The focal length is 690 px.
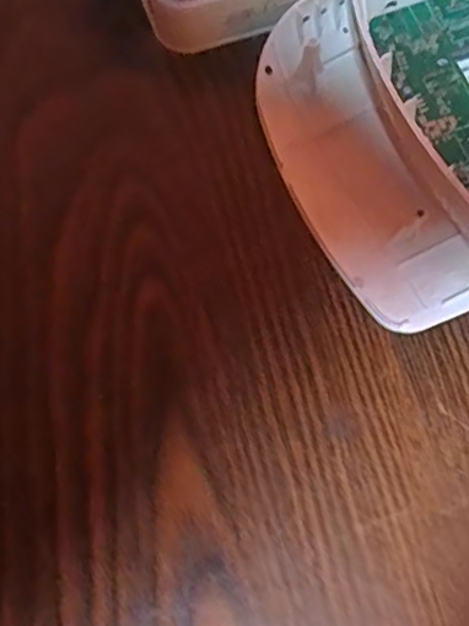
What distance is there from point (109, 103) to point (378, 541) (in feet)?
0.61

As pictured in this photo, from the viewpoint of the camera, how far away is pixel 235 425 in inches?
9.07

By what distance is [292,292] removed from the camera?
0.24m

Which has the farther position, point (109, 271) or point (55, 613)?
point (109, 271)

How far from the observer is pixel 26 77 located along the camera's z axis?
10.74 inches

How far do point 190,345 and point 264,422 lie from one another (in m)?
0.04

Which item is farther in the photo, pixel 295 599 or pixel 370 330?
pixel 370 330

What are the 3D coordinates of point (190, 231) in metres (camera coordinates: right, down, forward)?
(-0.016, -0.030, 0.251)

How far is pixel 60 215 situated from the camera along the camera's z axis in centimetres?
25.3

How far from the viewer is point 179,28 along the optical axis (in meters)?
0.25

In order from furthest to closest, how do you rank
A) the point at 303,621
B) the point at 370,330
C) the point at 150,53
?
the point at 150,53 > the point at 370,330 > the point at 303,621

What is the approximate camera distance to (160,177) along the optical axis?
0.844 ft

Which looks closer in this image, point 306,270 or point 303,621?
point 303,621

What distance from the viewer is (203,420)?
0.758ft

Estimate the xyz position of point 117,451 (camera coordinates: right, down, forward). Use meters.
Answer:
(-0.037, 0.043, 0.230)

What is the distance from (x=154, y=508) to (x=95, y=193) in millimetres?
112

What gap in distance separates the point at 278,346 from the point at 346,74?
0.11 m

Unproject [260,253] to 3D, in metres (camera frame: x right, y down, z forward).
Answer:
(0.010, -0.022, 0.248)

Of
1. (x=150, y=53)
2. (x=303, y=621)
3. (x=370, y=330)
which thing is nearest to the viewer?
(x=303, y=621)

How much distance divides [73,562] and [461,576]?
118 mm

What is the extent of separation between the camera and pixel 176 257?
0.25 meters

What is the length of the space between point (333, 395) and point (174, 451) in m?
0.05

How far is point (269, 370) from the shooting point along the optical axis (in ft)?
0.77
